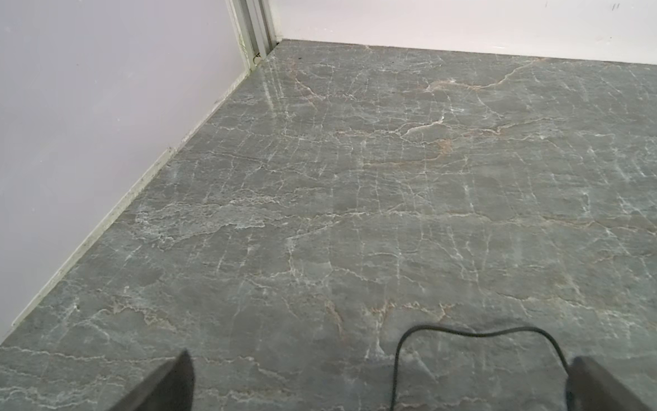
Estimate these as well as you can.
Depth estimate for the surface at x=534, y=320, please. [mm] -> Approximately 196 millimetres.
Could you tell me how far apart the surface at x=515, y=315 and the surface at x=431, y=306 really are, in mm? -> Approximately 44 millimetres.
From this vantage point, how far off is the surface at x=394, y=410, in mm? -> Approximately 183 millimetres.
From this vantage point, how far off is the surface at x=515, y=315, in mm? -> Approximately 199 millimetres.
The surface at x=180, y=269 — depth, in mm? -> Approximately 255 millimetres.
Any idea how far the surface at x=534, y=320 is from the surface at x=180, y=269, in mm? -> Approximately 211 millimetres.
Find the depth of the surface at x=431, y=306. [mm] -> Approximately 211 millimetres.
